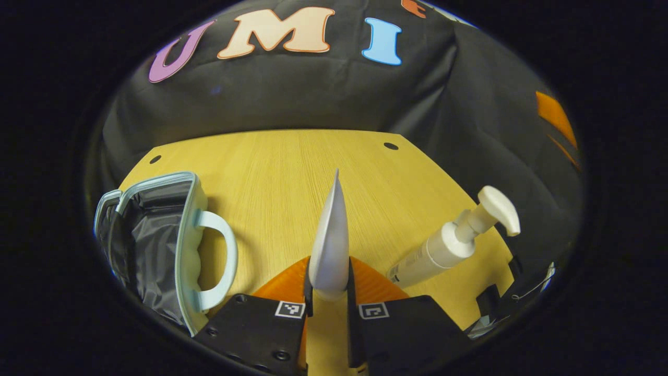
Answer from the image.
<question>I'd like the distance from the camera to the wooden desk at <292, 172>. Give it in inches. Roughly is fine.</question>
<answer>14 in</answer>
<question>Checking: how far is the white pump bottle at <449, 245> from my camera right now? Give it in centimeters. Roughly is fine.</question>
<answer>11 cm</answer>
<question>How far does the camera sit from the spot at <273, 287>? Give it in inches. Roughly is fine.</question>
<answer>3 in</answer>
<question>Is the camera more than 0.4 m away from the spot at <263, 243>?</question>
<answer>No</answer>
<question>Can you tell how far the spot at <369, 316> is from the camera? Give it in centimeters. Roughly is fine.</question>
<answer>5 cm</answer>
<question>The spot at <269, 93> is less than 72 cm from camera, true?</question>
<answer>Yes</answer>
